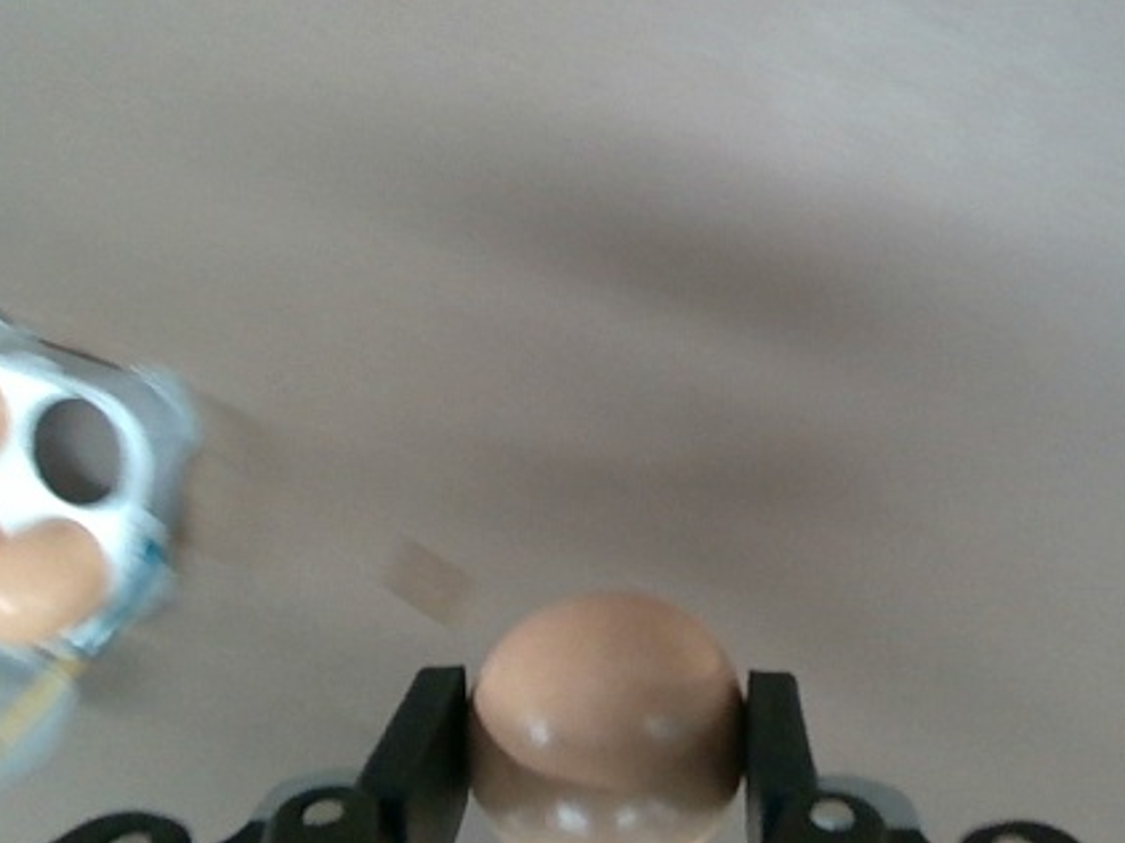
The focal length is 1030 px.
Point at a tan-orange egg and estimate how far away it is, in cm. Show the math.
Position in the image: (30, 583)
Endpoints: (9, 535), (57, 630)
Size in the image = sqrt((57 - 9)^2 + (630 - 535)^2) = 106 px
Real size: about 3.7 cm
Depth = focal length * real size / size in the image = 1030 * 3.7 / 106 = 36.0 cm
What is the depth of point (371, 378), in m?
0.363
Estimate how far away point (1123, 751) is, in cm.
35.4
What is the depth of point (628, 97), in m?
0.332
